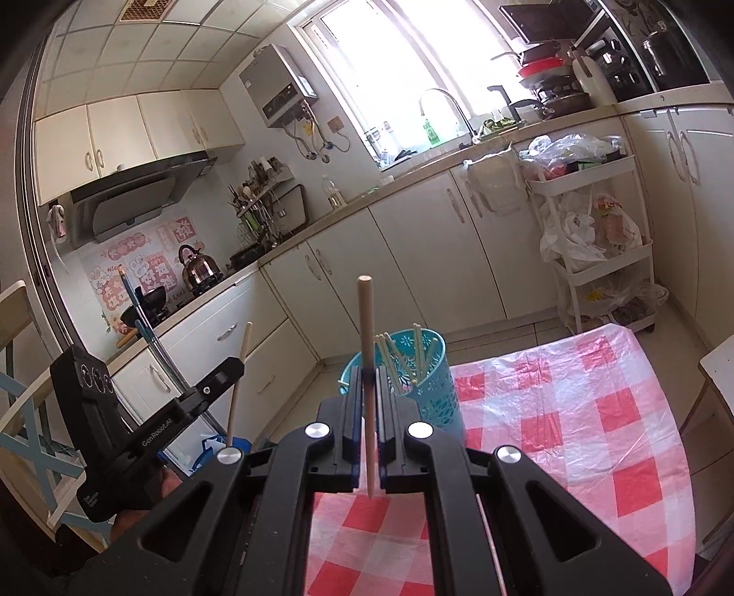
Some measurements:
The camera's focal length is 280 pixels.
viewer distance to the teal holder at pixel (431, 394) ... 270 mm
3D distance between the teal holder at pixel (431, 394) and the spot at pixel (550, 96) ... 1165 mm
the spot at pixel (516, 204) camera distance ... 769 mm
farther target (the spot at pixel (278, 453), the spot at pixel (550, 96)) ... the spot at pixel (550, 96)
proximity winner the spot at pixel (474, 120) vs the spot at pixel (456, 210) ... the spot at pixel (456, 210)
est. distance the spot at pixel (456, 210) to the spot at pixel (278, 453) ... 1053 mm
